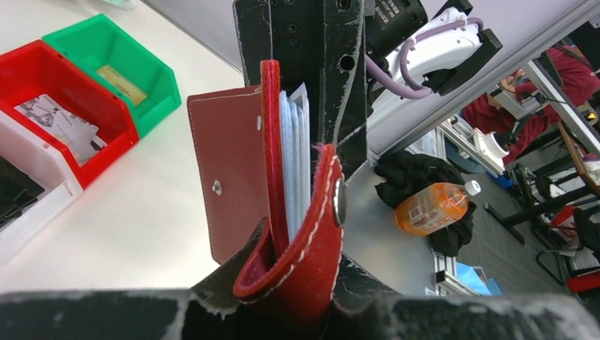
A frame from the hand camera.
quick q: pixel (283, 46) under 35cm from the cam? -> yes
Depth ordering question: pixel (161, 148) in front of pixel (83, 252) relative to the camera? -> no
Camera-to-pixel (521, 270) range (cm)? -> 310.2cm
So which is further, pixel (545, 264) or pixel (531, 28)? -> pixel (545, 264)
